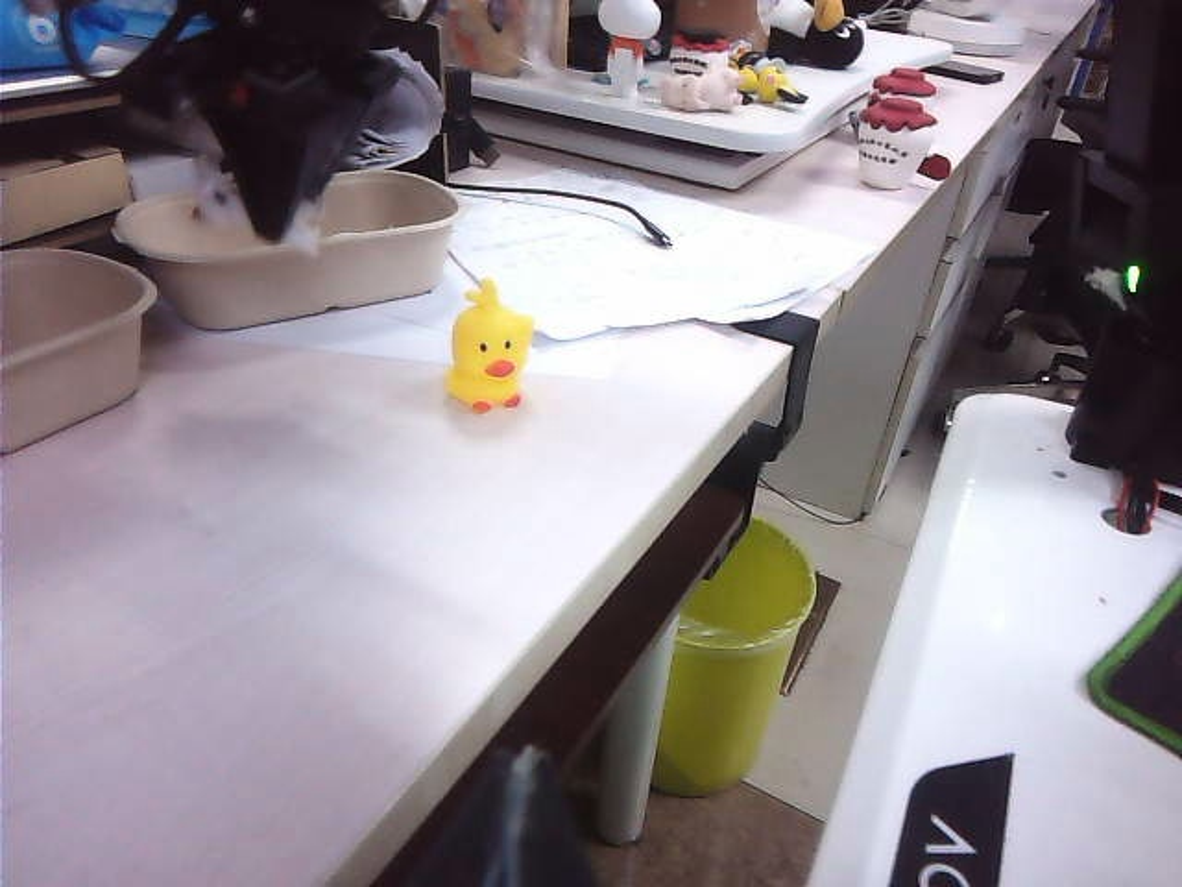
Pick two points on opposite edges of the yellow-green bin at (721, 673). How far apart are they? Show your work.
Real size ≈ 34.9 cm
Edges: (677, 794), (776, 529)
Apparent size = √((776 - 677)² + (794 - 529)²) = 283 px
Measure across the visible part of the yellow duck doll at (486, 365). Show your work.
Real size ≈ 5.5 cm
Edges: (478, 411), (498, 298)
Apparent size = √((498 - 478)² + (411 - 298)²) = 115 px
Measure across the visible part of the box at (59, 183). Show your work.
Real size ≈ 3.5 cm
Edges: (54, 157), (67, 224)
Apparent size = √((67 - 54)² + (224 - 157)²) = 68 px
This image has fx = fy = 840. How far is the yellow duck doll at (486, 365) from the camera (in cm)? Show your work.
Depth = focal length · real size / apparent size = 840 · 5.5 / 115 = 40.2 cm
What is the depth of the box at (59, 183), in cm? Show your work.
Depth = focal length · real size / apparent size = 840 · 3.5 / 68 = 43.2 cm
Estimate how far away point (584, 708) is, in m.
0.382
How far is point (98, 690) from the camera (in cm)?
26.1
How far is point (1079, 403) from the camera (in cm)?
40.2
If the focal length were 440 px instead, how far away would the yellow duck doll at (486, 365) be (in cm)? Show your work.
Depth = focal length · real size / apparent size = 440 · 5.5 / 115 = 21.0 cm
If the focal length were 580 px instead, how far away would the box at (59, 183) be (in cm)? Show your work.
Depth = focal length · real size / apparent size = 580 · 3.5 / 68 = 29.9 cm
